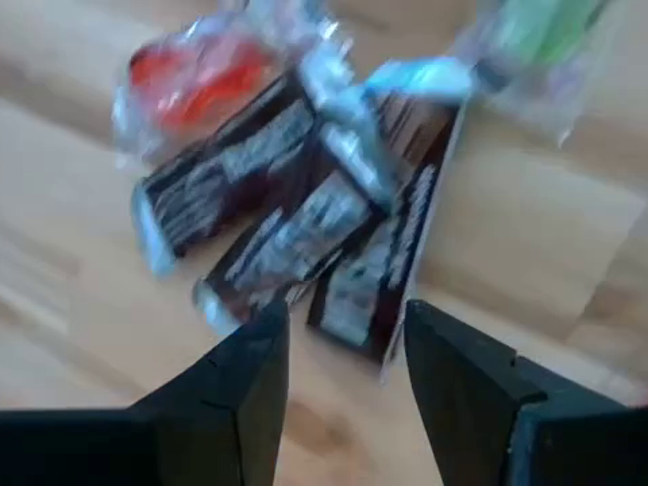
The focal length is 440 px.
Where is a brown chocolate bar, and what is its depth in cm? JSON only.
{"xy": [209, 188], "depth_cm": 13.3}
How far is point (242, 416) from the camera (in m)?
0.060
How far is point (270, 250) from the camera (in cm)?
12.8
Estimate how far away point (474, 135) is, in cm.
11.4
